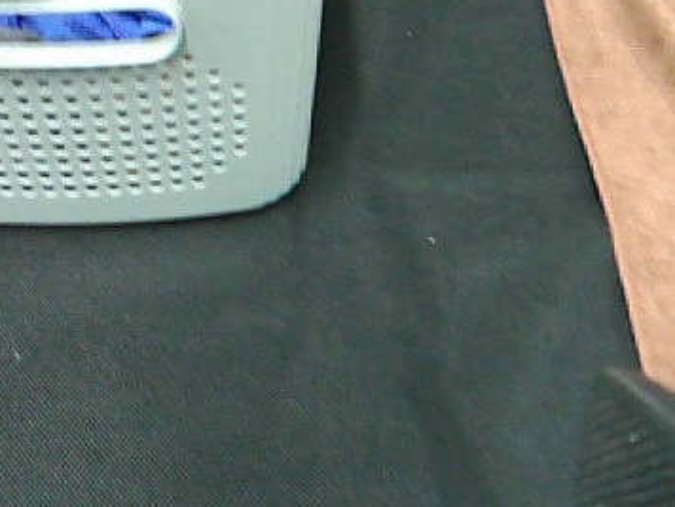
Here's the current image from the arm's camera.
distance between point (x=237, y=54) and point (x=137, y=171) (cm) = 8.1
further back: point (x=29, y=405) or point (x=541, y=122) = point (x=541, y=122)
point (x=598, y=281) distance from viewpoint (cm) = 43.4
depth of point (x=173, y=190) (cm) = 42.4
